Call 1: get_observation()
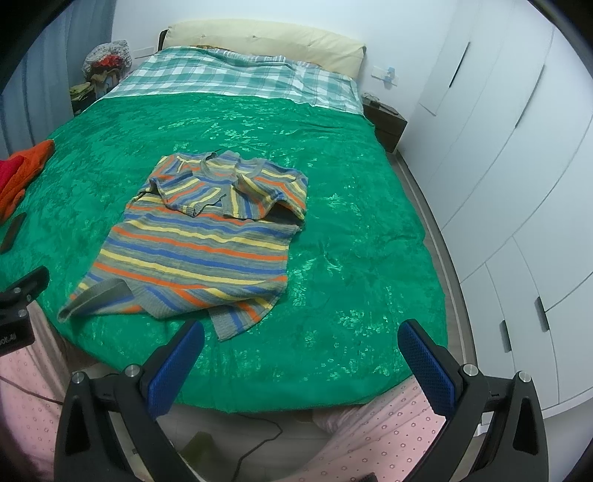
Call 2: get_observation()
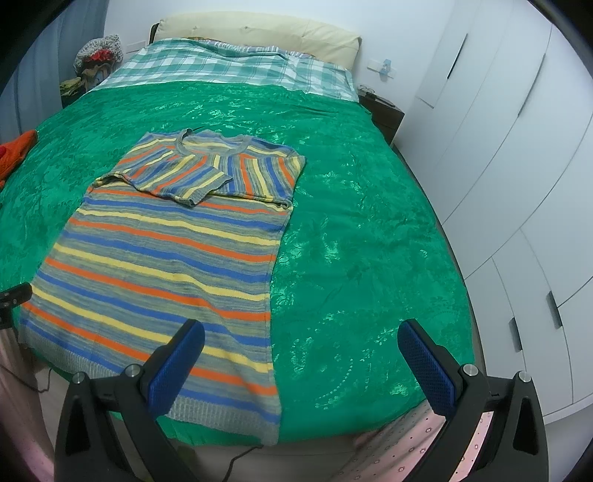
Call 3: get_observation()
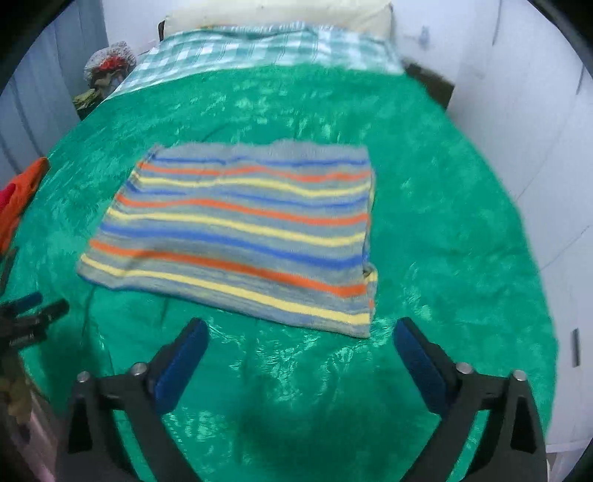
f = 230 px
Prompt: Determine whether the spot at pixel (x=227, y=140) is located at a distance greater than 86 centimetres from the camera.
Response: No.

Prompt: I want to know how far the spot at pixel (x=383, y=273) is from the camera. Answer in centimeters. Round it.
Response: The distance between the lens and the spot at pixel (x=383, y=273) is 22 centimetres.

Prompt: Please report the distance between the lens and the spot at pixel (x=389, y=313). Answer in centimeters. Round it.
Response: Looking through the camera, the spot at pixel (x=389, y=313) is about 20 centimetres away.

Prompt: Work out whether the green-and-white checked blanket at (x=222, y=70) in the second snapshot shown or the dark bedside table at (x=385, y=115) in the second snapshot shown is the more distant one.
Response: Between the green-and-white checked blanket at (x=222, y=70) in the second snapshot shown and the dark bedside table at (x=385, y=115) in the second snapshot shown, the greater distance from the camera belongs to the dark bedside table.

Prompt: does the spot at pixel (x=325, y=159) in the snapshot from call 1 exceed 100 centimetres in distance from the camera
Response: No.

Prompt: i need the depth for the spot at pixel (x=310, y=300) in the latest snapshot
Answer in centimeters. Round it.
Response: The spot at pixel (x=310, y=300) in the latest snapshot lies at roughly 21 centimetres from the camera.

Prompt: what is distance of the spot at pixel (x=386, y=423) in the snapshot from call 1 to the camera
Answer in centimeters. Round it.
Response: The range from the camera to the spot at pixel (x=386, y=423) in the snapshot from call 1 is 22 centimetres.

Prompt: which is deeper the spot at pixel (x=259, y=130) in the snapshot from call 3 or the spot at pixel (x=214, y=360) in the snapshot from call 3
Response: Between the spot at pixel (x=214, y=360) in the snapshot from call 3 and the spot at pixel (x=259, y=130) in the snapshot from call 3, the one that lies farther from the camera is the spot at pixel (x=259, y=130) in the snapshot from call 3.

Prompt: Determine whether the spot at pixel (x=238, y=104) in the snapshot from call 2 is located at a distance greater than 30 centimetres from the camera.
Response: Yes.

